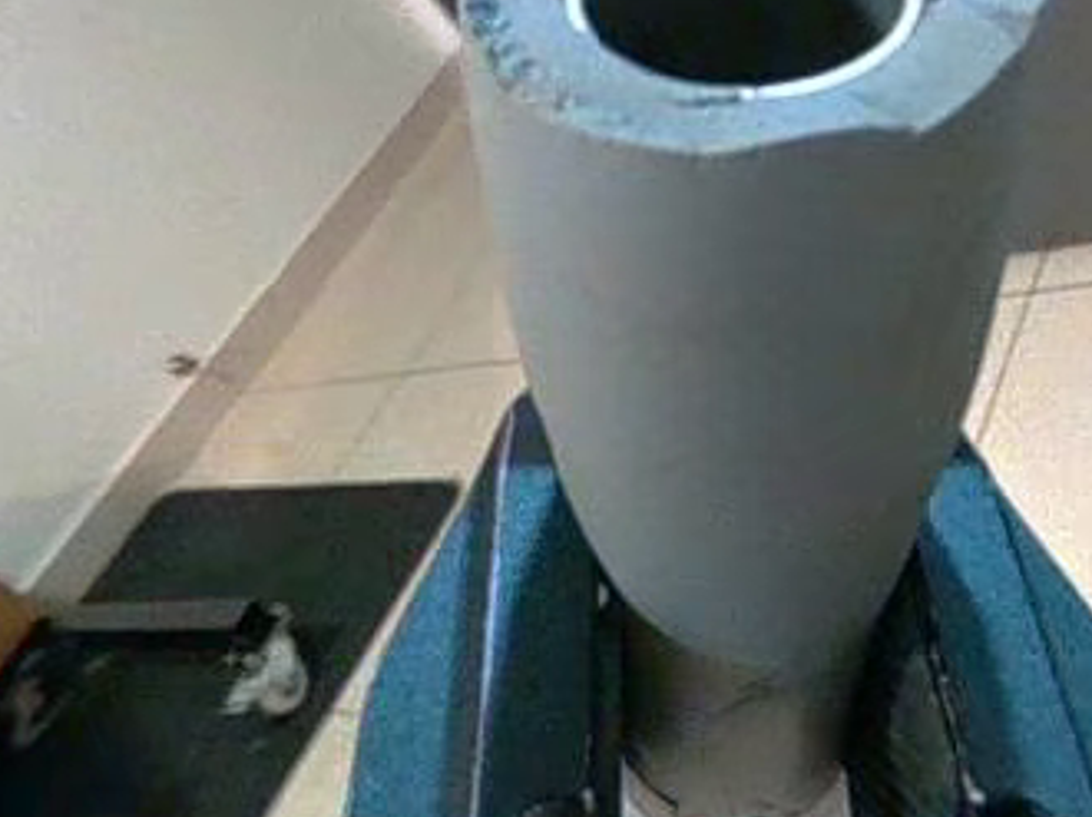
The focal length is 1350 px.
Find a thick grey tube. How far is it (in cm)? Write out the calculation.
Position in the image: (749, 262)
Edges: (485, 181), (997, 271)
Size in pixels = sqrt((997 - 485)^2 + (271 - 181)^2) = 520 px
Real size: about 2.4 cm
Depth = focal length * real size / size in pixels = 1350 * 2.4 / 520 = 6.2 cm
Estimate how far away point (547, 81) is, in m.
0.059
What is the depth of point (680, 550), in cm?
6.8
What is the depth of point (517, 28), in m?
0.061
